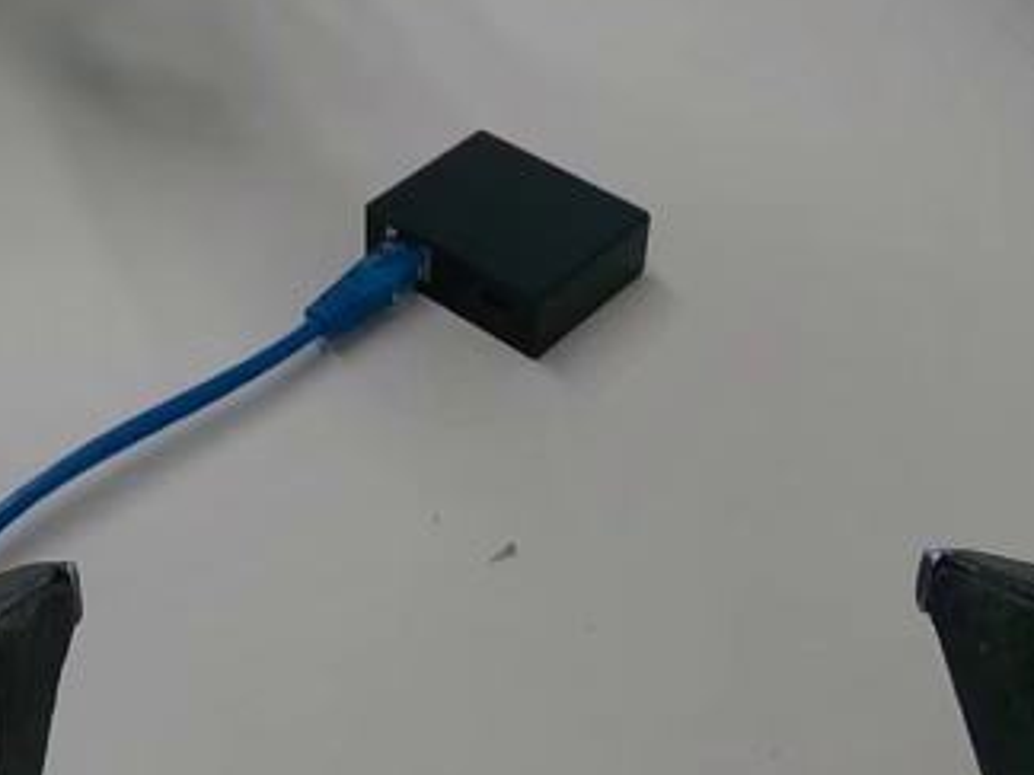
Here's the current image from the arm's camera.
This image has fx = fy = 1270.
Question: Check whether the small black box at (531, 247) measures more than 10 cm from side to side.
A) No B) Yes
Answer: A

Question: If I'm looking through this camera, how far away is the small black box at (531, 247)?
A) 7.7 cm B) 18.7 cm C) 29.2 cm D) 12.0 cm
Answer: C

